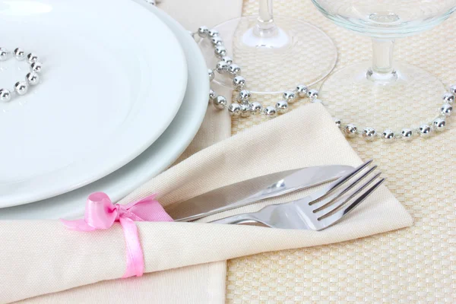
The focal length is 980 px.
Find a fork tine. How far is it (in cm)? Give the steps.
Position in the image: (340, 193)
Opposite edges: (313, 211), (376, 168)
Span in pixels = sqrt((376 - 313)^2 + (211 - 168)^2) = 76 px
Actual span ≈ 3.9 cm
Distance from the camera = focal length * actual span / span in pixels = 980 * 3.9 / 76 = 50.3 cm
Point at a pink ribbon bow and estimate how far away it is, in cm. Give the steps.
Position in the image: (127, 220)
Opposite edges: (60, 220), (171, 221)
Span in pixels = sqrt((171 - 60)^2 + (221 - 220)^2) = 111 px
Actual span ≈ 5.5 cm
Distance from the camera = focal length * actual span / span in pixels = 980 * 5.5 / 111 = 48.6 cm
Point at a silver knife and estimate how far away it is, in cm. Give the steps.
Position in the image: (253, 191)
Opposite edges: (168, 213), (350, 166)
Span in pixels = sqrt((350 - 168)^2 + (213 - 166)^2) = 188 px
Actual span ≈ 10.0 cm
Distance from the camera = focal length * actual span / span in pixels = 980 * 10.0 / 188 = 52.1 cm
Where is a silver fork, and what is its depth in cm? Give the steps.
Position in the image: (316, 204)
Opposite edges: (213, 221), (383, 180)
Span in pixels = sqrt((383 - 213)^2 + (221 - 180)^2) = 175 px
Actual span ≈ 9.0 cm
Distance from the camera = focal length * actual span / span in pixels = 980 * 9.0 / 175 = 50.4 cm
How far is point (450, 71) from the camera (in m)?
0.634
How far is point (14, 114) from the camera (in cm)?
57.7
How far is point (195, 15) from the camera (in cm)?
71.7
